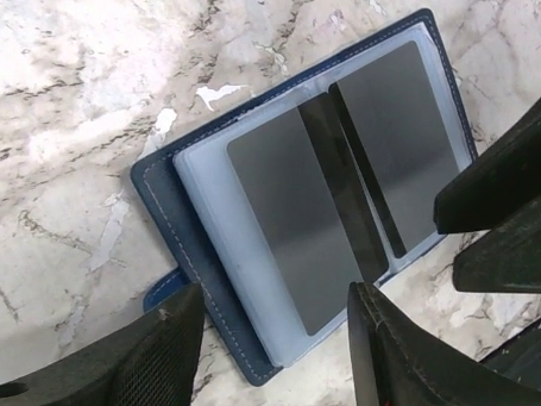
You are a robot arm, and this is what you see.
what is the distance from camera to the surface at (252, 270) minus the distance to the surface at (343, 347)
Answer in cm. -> -3.6 centimeters
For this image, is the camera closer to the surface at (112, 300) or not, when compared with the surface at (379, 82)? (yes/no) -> yes
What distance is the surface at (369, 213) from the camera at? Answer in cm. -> 22.6 centimeters
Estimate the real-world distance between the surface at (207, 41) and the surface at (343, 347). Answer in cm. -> 14.5 centimeters
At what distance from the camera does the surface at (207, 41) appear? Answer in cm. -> 19.8 centimeters
